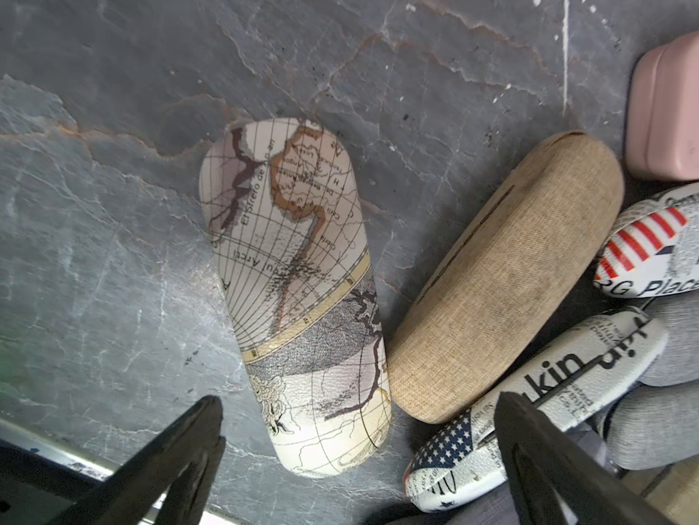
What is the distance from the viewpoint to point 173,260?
0.14 meters

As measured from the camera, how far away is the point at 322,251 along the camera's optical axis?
0.390ft

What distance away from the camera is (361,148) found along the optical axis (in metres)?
0.14

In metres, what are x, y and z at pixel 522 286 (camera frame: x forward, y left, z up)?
(0.140, -0.084, -0.011)

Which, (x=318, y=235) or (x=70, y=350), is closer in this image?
(x=318, y=235)

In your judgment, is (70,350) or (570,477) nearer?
(570,477)

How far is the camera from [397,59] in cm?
13.8

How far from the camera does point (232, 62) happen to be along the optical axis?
127 mm

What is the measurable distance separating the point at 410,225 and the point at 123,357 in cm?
15.8

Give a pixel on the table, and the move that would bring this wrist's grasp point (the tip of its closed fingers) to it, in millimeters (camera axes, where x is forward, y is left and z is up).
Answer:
(78, 181), offset (32, 120, 79)

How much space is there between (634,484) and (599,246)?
21.7cm

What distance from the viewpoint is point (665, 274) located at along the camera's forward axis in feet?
0.51

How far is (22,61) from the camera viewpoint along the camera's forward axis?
0.381ft

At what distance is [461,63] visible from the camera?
0.14 meters

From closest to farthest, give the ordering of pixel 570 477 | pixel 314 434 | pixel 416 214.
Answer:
pixel 570 477 < pixel 314 434 < pixel 416 214

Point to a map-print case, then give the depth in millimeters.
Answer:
(296, 295), 121 millimeters

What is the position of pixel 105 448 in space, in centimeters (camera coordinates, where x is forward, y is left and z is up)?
(16.0, 12.6, -9.0)

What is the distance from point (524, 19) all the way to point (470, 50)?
3.4 cm

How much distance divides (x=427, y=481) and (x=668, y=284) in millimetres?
170
